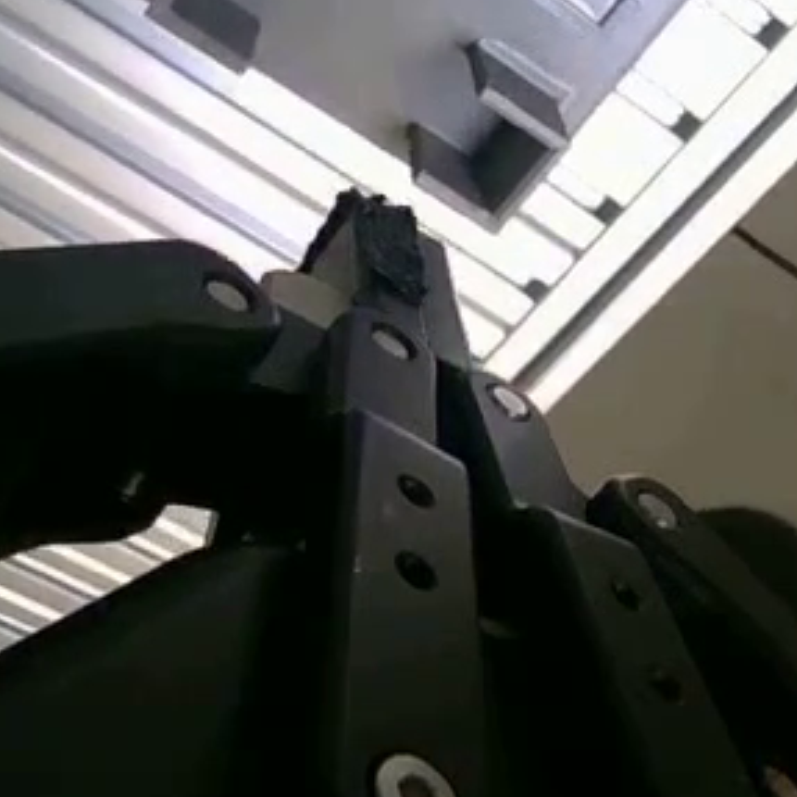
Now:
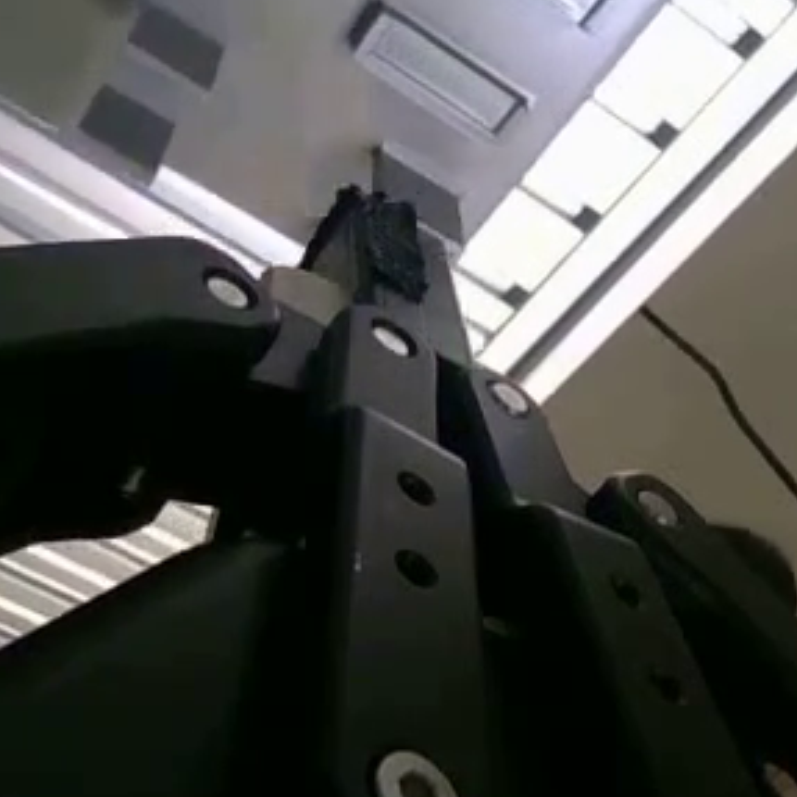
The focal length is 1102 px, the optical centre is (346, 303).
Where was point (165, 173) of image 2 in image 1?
[251, 73]
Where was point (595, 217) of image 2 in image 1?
[695, 124]
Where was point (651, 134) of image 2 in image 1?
[757, 33]
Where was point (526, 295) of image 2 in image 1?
[618, 210]
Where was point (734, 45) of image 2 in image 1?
out of view
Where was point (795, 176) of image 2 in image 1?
out of view
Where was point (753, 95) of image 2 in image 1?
out of view
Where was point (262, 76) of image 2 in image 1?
out of view
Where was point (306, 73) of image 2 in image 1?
out of view
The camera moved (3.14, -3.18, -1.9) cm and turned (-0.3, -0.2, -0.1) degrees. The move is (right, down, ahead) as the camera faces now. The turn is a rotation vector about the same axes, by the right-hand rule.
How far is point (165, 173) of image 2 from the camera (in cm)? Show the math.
Match in image 1: (251, 73)
Lens distortion: small
Without the rotation = (251, 73) rotated by (0.3, 0.2, 0.1) degrees = (255, 67)
Disparity in y = 67 - 173 = -106 px
Pixels from centre = 67 - 303 = -236 px
Depth = (focal length × move down - pixels from centre × move ahead) / disparity = (1102 × (-3.18) - (-236) × (-1.9)) / (-106) = (-3504.36 - 448.4) / (-106) = -3952.76 / (-106) = 37.3 cm
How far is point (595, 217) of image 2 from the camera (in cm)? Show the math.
Match in image 1: (695, 124)
Lens distortion: small
Without the rotation = (695, 124) rotated by (0.3, 0.2, 0.1) degrees = (700, 118)
Disparity in x = 700 - 595 = 105 px
Pixels from centre = 700 - 346 = 354 px
Depth = (focal length × move right - pixels from centre × move ahead) / disparity = (1102 × 3.14 - 354 × (-1.9)) / 105 = (3460.28 - (-672.6)) / 105 = 4132.88 / 105 = 39.4 cm
